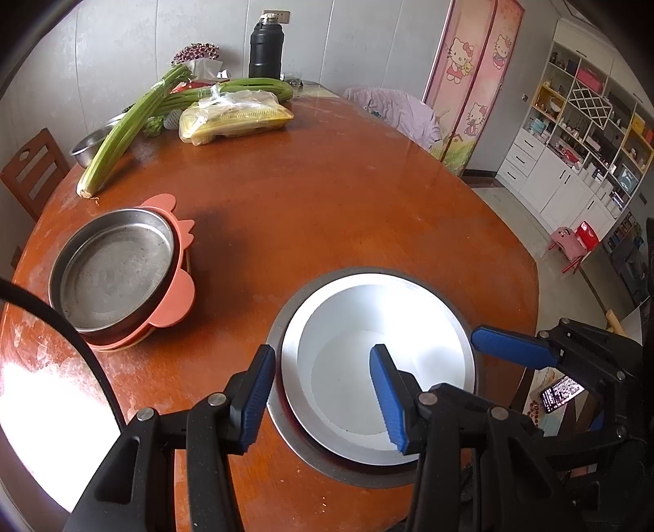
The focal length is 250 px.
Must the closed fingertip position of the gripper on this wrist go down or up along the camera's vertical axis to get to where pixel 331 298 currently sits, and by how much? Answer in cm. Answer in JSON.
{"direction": "up", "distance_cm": 2.8}

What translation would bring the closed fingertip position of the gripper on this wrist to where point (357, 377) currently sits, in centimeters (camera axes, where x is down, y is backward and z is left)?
(2.0, -1.2, -2.0)

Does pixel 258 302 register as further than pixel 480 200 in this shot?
No

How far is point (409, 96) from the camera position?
101.2 centimetres

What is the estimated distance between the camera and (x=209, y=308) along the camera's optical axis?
0.194 meters

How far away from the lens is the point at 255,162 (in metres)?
0.335

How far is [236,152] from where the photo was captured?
1.155 feet

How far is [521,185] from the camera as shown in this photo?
2.066 m

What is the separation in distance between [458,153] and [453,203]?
2.062m

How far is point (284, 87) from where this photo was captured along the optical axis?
52.1cm

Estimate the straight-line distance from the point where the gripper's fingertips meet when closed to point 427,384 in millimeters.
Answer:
68

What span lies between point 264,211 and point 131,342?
0.196m

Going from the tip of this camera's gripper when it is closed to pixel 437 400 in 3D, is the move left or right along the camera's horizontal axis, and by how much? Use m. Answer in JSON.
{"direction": "right", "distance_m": 0.040}

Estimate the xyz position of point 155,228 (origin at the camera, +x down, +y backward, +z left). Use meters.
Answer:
(-0.057, -0.204, 0.168)

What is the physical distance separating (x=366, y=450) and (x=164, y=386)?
0.150m

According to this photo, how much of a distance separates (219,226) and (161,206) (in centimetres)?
6.9

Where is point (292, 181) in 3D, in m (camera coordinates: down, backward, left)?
(-0.139, -0.311, 0.043)

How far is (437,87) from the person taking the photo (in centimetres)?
117.0

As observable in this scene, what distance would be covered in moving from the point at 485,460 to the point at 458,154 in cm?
245.1

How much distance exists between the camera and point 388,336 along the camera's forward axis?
15.8 cm

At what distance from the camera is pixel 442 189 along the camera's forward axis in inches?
14.30

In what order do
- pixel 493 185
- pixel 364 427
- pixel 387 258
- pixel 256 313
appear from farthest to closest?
pixel 493 185 → pixel 387 258 → pixel 256 313 → pixel 364 427

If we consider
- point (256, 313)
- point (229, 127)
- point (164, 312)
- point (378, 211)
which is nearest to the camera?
point (164, 312)

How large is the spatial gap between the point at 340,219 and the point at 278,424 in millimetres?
223

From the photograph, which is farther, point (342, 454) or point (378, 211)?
point (378, 211)

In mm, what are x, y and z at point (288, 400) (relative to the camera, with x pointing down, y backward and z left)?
(53, -108, 17)
